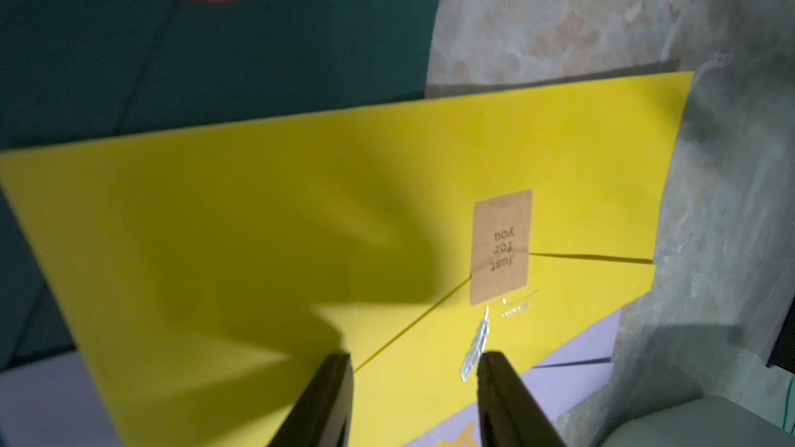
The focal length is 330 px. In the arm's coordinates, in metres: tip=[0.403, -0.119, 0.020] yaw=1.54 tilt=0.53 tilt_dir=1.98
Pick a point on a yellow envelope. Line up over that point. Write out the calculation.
Yellow envelope: at (238, 249)
Going straight down, the gripper lands at: (395, 335)
Error right in the picture ≈ -0.041 m
Error up in the picture ≈ 0.036 m
Picture right, in the arm's axes = (cos(yaw), sin(yaw)) = (cos(1.54), sin(1.54)) = (0.031, 1.000)
Picture up, in the arm's axes = (-sin(yaw), cos(yaw)) = (-1.000, 0.031)
Move = error right × picture right + error up × picture up = -0.041 × (0.031, 1.000) + 0.036 × (-1.000, 0.031) = (-0.037, -0.040) m
Target = tip + move = (0.403, -0.119) + (-0.037, -0.040) = (0.366, -0.159) m
Distance to move = √((-0.037)² + (-0.040)²) = 0.054 m
Lined up before the move (within 0.02 m)? 0.054 ≥ 0.02, so no
